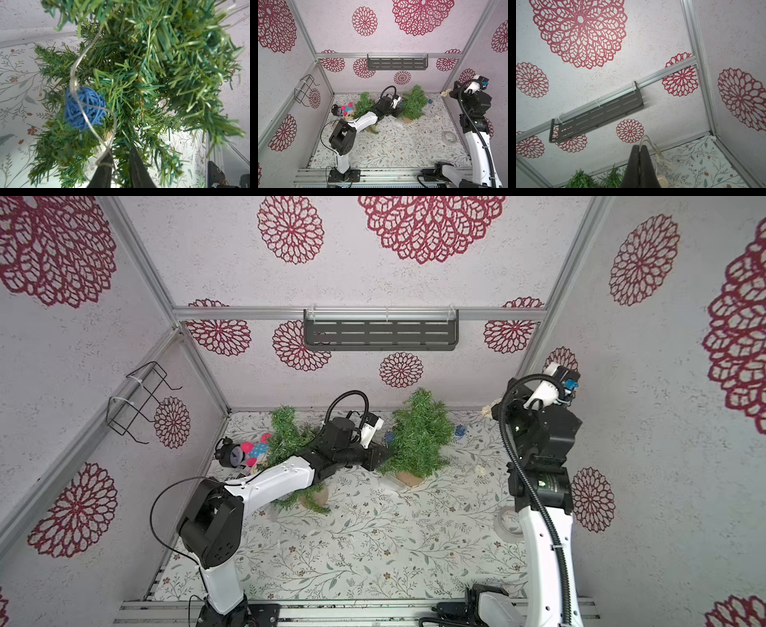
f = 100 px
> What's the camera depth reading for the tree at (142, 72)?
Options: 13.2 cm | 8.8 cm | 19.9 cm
8.8 cm
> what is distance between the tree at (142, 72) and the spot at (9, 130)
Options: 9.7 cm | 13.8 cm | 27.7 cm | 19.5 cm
27.7 cm
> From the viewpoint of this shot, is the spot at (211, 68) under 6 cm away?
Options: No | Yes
No
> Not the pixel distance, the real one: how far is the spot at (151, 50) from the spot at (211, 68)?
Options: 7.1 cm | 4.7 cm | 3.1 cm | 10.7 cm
4.7 cm
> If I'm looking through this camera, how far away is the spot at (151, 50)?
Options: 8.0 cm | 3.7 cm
8.0 cm
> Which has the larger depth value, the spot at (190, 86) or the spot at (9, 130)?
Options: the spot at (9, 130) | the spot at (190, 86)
the spot at (9, 130)
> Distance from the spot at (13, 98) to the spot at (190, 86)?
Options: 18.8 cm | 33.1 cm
33.1 cm
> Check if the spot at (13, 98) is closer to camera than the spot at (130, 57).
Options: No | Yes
No
